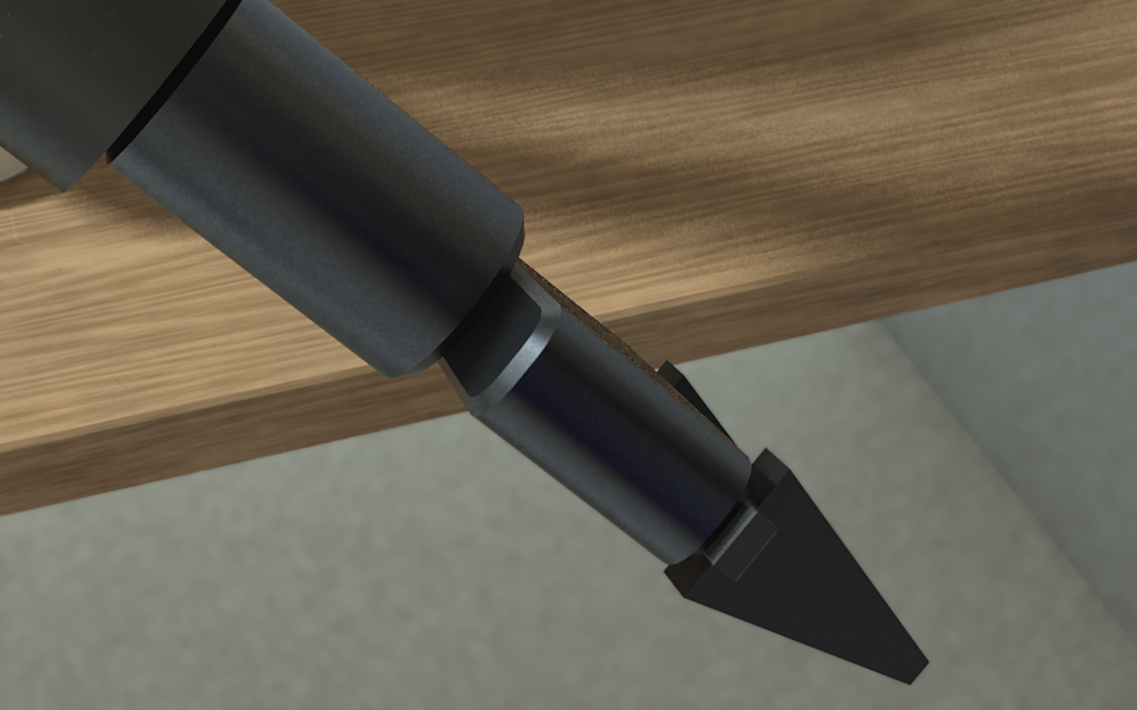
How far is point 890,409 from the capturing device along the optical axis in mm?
1938

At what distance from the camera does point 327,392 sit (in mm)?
685

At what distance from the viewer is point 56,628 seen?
1725mm

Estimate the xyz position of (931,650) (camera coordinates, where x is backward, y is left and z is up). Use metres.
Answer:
(-1.679, -0.302, -0.246)

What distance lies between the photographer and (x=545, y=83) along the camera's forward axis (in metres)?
0.838

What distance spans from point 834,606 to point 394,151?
118mm

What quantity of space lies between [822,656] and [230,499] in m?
0.564

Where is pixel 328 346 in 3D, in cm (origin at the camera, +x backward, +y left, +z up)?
(-69.5, 8.3, 0.3)

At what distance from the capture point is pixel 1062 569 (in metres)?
1.754

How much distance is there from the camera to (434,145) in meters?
0.377

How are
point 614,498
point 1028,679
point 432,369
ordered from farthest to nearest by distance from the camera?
point 1028,679 > point 432,369 > point 614,498

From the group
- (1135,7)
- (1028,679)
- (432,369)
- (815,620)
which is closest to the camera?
(815,620)

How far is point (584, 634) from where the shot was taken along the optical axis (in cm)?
170.5

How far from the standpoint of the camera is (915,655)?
388 mm

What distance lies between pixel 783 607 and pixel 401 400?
33.9 cm

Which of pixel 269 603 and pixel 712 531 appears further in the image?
pixel 269 603

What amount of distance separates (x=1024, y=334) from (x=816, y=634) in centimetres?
141.8

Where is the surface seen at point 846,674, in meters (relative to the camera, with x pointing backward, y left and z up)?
(-1.660, -0.228, -0.263)

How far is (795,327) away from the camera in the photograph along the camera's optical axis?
2.416 feet

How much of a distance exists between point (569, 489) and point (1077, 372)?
1.388 meters

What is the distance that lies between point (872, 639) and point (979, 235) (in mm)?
383

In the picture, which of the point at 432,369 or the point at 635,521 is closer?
the point at 635,521

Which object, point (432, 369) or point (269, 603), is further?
point (269, 603)
